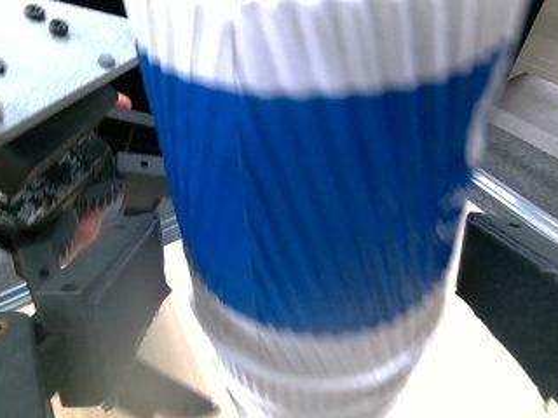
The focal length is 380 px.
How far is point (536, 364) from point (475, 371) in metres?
0.345

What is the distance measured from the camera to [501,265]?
3.22 inches

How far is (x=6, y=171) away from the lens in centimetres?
11.8

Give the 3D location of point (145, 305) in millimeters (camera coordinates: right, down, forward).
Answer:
(-29, 21, 83)

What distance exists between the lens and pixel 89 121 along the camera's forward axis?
12.9 cm

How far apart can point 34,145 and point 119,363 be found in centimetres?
8.2

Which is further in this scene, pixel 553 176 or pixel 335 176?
pixel 553 176

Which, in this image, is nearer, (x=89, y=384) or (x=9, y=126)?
(x=89, y=384)

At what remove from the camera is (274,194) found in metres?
0.064

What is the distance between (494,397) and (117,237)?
15.44 inches

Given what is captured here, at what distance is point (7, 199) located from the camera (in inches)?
4.92

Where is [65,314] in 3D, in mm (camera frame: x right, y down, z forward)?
(-35, 18, 62)

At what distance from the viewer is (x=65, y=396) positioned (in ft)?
0.217

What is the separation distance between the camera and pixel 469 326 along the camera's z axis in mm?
395

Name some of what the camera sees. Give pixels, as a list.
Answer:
- blue band [318, 201]

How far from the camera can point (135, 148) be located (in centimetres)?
16.9

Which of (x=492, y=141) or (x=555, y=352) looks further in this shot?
(x=492, y=141)

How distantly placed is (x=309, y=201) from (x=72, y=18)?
4.01 inches
